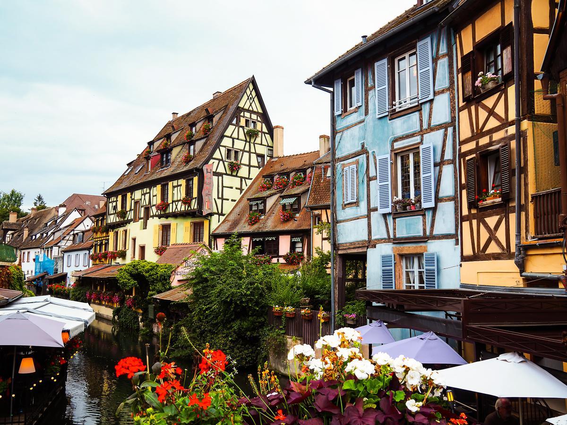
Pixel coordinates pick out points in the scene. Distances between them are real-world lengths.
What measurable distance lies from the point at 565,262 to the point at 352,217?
719cm

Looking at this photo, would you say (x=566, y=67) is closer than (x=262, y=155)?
Yes

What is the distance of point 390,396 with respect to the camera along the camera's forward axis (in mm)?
2936

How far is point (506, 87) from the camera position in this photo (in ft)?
31.7

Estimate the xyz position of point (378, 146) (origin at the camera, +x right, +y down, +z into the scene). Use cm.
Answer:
(250, -174, 1355)

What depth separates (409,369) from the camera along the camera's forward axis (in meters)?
3.07

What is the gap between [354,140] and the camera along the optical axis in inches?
575

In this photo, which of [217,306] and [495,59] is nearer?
[495,59]

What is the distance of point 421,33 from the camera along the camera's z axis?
1249cm

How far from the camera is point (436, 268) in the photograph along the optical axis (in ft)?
38.6

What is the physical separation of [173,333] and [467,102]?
603 inches

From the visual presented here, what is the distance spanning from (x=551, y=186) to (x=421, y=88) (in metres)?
4.77

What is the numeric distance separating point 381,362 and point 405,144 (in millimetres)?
10331

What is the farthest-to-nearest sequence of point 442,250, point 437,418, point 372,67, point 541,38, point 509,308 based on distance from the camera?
point 372,67 → point 442,250 → point 541,38 → point 509,308 → point 437,418

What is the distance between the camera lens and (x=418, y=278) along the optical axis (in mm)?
12578

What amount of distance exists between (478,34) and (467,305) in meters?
6.31

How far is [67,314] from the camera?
1252 centimetres

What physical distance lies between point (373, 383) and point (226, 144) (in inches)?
1093

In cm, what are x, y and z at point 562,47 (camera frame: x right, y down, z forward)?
(403, -238, 742)

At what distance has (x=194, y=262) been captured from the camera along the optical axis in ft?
64.7

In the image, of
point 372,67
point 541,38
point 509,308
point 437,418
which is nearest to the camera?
point 437,418

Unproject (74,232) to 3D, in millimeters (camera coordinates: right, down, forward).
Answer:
(-21533, 2073, 53062)
